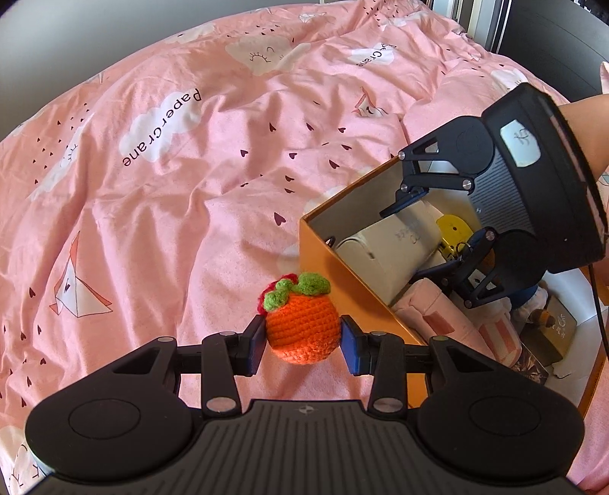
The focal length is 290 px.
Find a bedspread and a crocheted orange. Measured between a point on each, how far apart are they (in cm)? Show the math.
Bedspread: pixel (155, 193), depth ≈ 33.2 cm
Crocheted orange: pixel (303, 325), depth ≈ 12.3 cm
Offset in the image plane ≈ 22.5 cm
Depth offset = 33.2 - 12.3 = 20.9 cm
Straight-line distance = √(offset in the image plane² + depth offset²) = √(22.5² + 20.9²) = 30.7 cm
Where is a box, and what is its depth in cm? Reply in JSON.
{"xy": [354, 208], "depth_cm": 23.9}
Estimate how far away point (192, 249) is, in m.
0.291
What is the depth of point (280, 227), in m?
0.279
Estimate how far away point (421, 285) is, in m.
0.193
